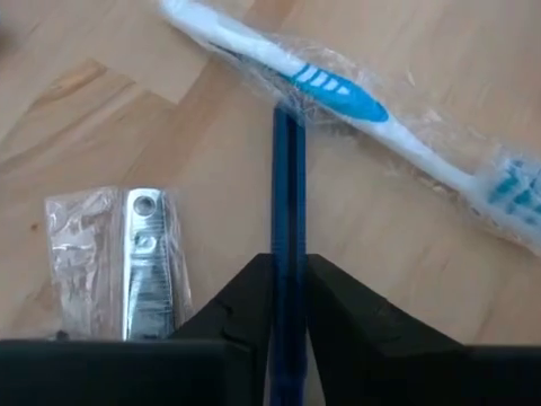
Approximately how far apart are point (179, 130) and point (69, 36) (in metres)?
0.06

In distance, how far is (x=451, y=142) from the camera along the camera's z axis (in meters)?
0.12

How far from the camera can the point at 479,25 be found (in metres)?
0.14

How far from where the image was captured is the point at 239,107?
0.413 ft

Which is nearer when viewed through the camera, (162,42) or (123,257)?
(123,257)

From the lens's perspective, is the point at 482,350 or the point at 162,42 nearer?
the point at 482,350

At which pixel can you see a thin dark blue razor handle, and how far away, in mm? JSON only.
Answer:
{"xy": [286, 193], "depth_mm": 114}

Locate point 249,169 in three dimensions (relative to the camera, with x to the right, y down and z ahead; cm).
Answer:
(-0.7, -1.1, 12.0)

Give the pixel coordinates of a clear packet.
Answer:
(142, 258)

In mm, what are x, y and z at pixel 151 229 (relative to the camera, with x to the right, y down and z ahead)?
(-35, 8, 108)

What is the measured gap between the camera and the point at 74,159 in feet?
0.40

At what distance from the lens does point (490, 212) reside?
0.11 meters

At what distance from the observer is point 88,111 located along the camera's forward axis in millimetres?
126

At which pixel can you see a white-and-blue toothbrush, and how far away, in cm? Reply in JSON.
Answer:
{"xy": [375, 113], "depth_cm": 11.3}

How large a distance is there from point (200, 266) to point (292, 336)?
34mm

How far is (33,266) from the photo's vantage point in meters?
0.11

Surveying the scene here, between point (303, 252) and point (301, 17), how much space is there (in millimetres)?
87

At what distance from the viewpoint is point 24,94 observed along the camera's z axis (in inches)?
5.04

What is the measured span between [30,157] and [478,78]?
0.512 ft
